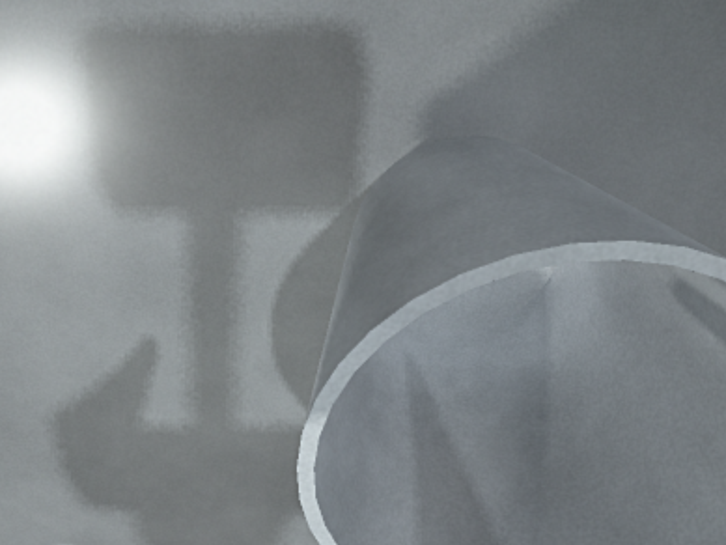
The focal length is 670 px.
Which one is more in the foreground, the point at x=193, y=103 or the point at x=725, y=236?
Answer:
The point at x=193, y=103.
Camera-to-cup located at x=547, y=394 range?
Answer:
0.184 metres.
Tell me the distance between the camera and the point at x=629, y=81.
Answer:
0.184 metres.
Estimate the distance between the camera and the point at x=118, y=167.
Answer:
0.185 metres.
